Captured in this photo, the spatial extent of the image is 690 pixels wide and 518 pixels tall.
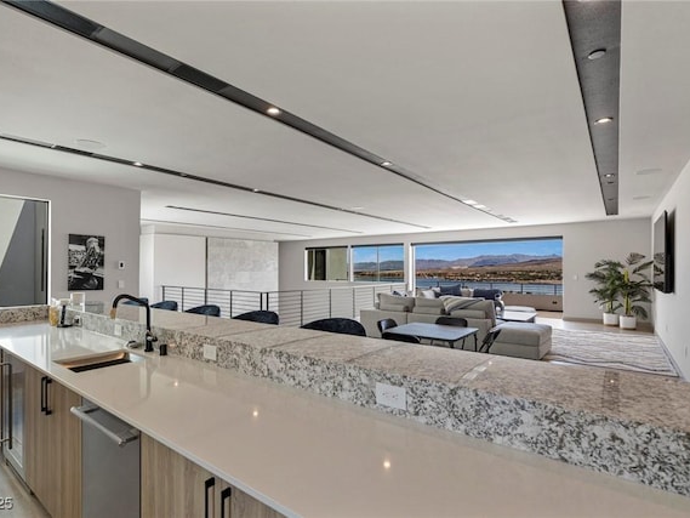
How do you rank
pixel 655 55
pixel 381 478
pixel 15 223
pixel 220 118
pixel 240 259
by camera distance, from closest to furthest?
pixel 381 478
pixel 655 55
pixel 220 118
pixel 15 223
pixel 240 259

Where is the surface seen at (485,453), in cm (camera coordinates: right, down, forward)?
(39, 54, 107)

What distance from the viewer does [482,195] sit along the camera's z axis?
571 cm

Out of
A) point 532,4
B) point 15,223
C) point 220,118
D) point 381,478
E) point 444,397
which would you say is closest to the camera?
point 381,478

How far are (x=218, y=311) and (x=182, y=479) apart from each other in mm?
3547

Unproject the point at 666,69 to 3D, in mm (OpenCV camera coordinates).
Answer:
(1786, -1053, 2191)

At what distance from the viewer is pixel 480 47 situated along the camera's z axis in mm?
1941

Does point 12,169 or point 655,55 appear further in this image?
point 12,169

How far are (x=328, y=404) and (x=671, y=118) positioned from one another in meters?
3.25

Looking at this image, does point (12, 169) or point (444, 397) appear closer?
point (444, 397)

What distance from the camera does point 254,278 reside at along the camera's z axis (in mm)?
12886

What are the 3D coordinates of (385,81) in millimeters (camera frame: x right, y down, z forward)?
(236, -1052, 2283)

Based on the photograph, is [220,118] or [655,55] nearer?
[655,55]

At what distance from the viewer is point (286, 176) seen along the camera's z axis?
4.55m

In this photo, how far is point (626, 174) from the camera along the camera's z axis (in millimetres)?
4520

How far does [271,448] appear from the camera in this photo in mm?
1125

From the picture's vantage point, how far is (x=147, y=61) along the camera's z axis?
6.71ft

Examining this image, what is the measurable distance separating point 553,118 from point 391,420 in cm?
259

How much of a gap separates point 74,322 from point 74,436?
6.87 ft

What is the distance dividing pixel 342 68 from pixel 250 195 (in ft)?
12.7

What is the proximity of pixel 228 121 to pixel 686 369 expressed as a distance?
209 inches

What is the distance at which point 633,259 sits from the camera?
8.54 metres

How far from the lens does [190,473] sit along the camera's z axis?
3.83ft
